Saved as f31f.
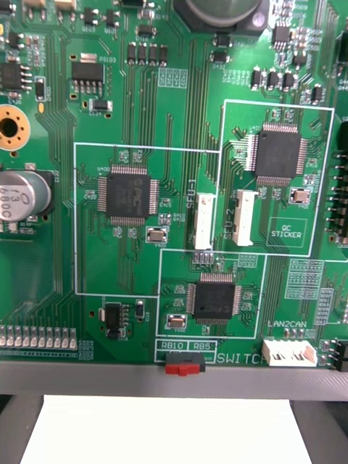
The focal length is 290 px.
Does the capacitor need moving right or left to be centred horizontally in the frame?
right
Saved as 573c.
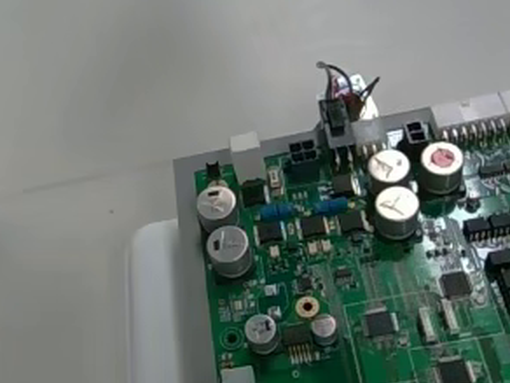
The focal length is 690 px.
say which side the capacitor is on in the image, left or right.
right
